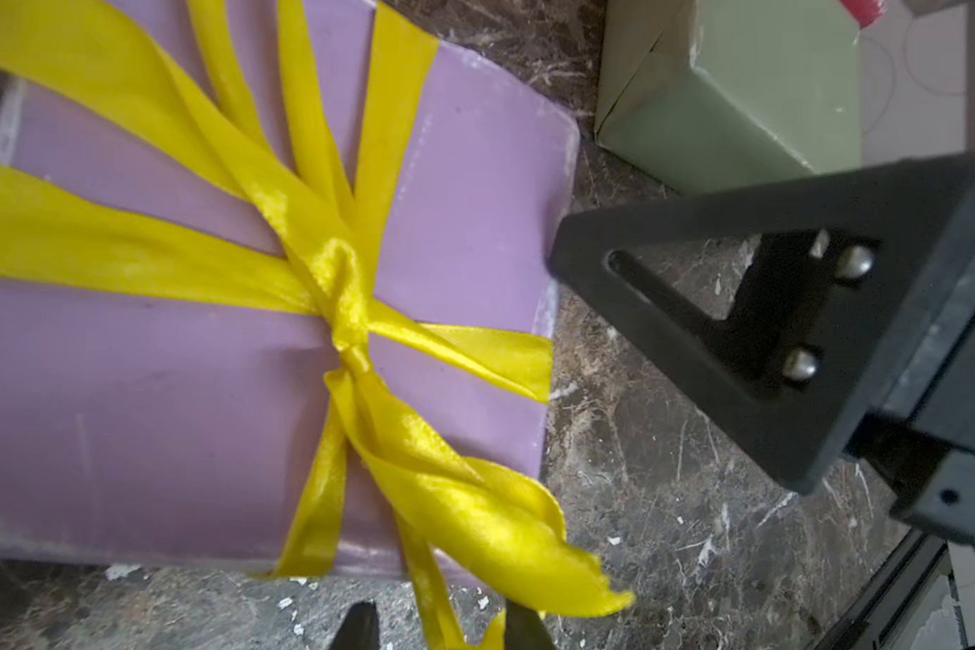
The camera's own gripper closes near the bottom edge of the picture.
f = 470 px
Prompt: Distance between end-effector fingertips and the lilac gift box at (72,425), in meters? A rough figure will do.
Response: 0.08 m.

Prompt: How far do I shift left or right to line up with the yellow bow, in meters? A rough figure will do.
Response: 0.07 m left.

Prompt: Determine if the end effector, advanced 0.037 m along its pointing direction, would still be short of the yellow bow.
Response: No.

